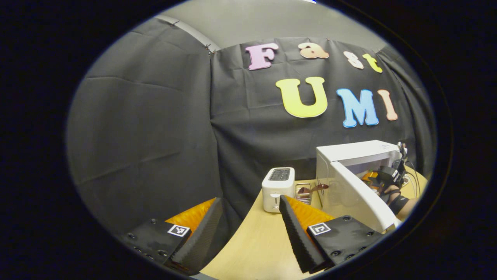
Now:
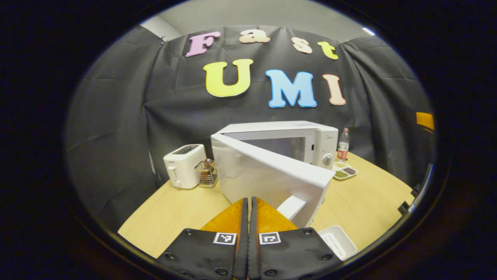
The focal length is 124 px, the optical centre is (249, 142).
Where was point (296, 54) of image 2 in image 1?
[353, 70]
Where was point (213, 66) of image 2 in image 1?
[286, 83]
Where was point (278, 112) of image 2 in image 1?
[351, 131]
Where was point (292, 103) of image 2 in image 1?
[361, 122]
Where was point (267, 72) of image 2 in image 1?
[338, 91]
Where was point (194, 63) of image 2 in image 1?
[261, 78]
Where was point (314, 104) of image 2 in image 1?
[377, 121]
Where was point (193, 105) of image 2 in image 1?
[274, 125]
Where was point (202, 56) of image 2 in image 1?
[268, 70]
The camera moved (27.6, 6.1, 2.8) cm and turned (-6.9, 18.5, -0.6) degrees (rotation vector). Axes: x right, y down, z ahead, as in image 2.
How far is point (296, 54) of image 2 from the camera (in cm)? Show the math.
In image 1: (353, 70)
Lens distortion: too large to triangulate
Depth ~ 69.8 cm
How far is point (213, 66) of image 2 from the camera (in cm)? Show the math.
In image 1: (286, 83)
Lens distortion: too large to triangulate
Depth ~ 69.6 cm
